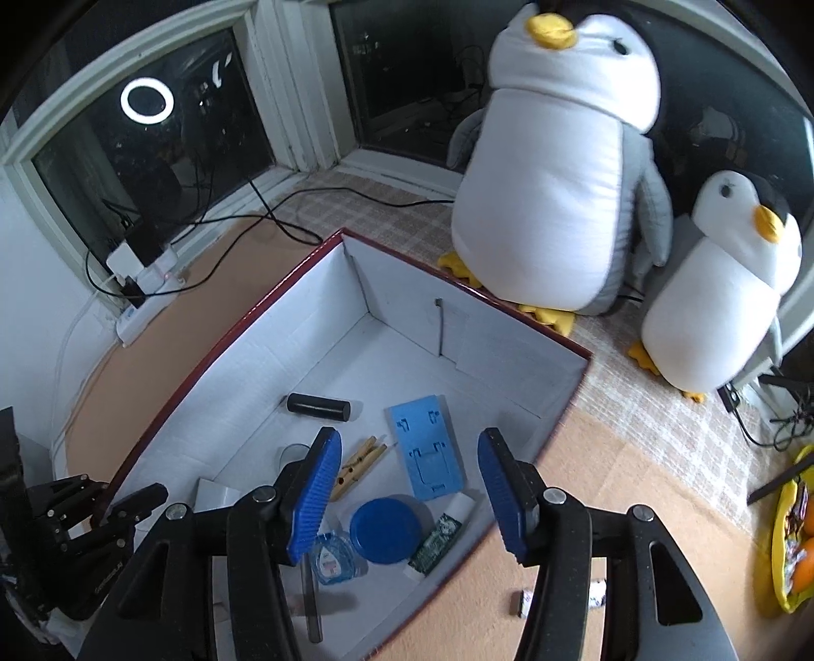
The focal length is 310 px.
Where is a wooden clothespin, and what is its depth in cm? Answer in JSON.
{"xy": [358, 466], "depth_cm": 21.7}
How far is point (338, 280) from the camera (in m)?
0.237
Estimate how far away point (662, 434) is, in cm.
20.9
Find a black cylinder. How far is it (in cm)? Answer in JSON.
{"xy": [318, 407], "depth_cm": 24.0}
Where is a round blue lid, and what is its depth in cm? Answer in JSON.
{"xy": [386, 529], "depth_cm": 19.0}
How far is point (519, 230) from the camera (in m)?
0.214
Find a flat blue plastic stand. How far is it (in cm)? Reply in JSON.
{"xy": [426, 448], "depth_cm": 22.3}
